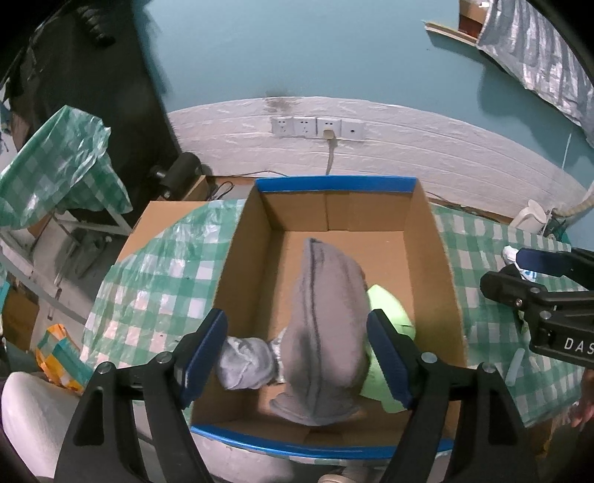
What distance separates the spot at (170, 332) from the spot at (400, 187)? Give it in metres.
0.397 metres

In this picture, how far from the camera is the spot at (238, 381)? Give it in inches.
7.3 inches

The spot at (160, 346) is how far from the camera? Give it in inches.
11.3 inches

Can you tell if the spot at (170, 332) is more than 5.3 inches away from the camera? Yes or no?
yes

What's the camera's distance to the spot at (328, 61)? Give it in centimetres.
50.9 centimetres

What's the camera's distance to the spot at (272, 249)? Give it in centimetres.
35.6 centimetres

